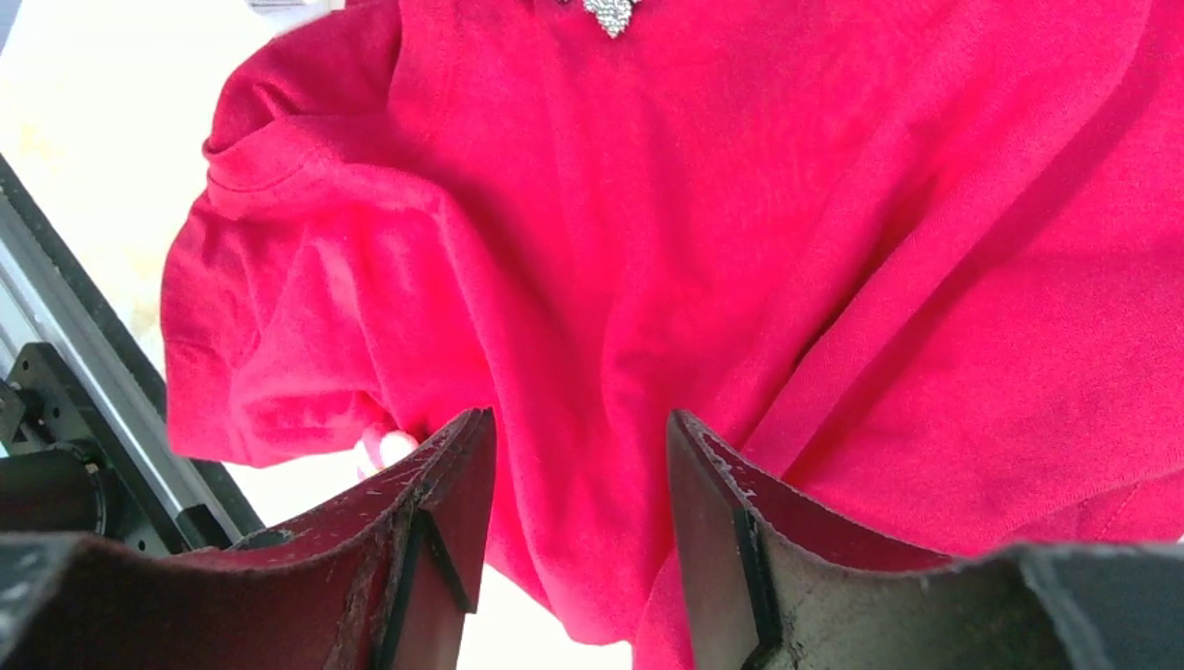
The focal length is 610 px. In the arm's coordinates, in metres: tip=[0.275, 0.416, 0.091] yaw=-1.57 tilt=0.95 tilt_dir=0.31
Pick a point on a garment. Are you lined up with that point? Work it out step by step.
Garment: at (799, 219)
Going straight down, the gripper lands at: (644, 404)
Error right in the image ≈ 0.049 m
Error up in the image ≈ 0.059 m
Image right, in the arm's axes = (cos(yaw), sin(yaw)) = (cos(-1.57), sin(-1.57)) = (0.001, -1.000)
Image up, in the arm's axes = (-sin(yaw), cos(yaw)) = (1.000, 0.001)
Move = error right × image right + error up × image up = 0.049 × (0.001, -1.000) + 0.059 × (1.000, 0.001) = (0.059, -0.049) m
Goal = tip + move = (0.275, 0.416) + (0.059, -0.049) = (0.334, 0.367) m
Distance to move = √(0.059² + (-0.049)²) = 0.077 m
Lined up (within 0.02 m)? 0.077 ≥ 0.02, so no
